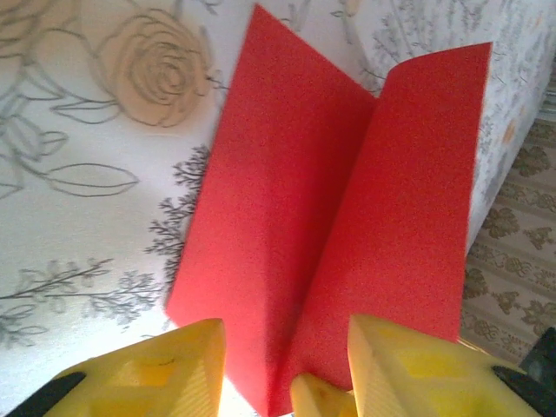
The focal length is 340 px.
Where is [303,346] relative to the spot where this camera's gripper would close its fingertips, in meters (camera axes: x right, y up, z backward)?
(0.009, -0.031, -0.068)

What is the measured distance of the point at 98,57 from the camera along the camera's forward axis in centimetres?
7.2

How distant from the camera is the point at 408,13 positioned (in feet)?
0.52

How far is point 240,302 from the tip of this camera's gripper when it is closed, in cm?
4.7

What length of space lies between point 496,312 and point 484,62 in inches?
28.40

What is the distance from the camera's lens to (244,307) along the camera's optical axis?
139 millimetres

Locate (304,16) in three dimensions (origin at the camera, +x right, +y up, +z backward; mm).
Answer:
(8, 63, -111)

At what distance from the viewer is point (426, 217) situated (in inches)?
4.65

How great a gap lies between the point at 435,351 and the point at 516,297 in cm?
74.7

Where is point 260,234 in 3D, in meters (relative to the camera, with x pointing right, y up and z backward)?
(-0.008, -0.010, -0.130)

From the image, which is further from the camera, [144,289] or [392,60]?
[392,60]

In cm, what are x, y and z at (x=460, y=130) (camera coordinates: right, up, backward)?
(5.9, 2.6, -11.0)

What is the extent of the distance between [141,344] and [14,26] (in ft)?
0.22

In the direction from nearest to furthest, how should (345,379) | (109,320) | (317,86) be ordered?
(109,320) → (317,86) → (345,379)

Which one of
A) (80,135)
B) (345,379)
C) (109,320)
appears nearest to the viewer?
(80,135)

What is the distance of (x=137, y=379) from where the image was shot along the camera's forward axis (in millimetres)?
72

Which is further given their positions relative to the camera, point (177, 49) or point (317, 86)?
point (317, 86)

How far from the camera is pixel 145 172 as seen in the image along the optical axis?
0.09m

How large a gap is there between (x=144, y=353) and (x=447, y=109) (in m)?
0.11

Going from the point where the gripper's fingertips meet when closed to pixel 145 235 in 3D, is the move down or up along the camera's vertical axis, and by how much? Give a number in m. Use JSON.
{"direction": "up", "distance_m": 0.027}

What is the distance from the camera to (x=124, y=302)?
101mm

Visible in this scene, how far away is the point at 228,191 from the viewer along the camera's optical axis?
0.11 meters

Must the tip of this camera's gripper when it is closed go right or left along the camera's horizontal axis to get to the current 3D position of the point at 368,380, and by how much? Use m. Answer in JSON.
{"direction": "right", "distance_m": 0.018}

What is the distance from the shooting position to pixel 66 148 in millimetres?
74
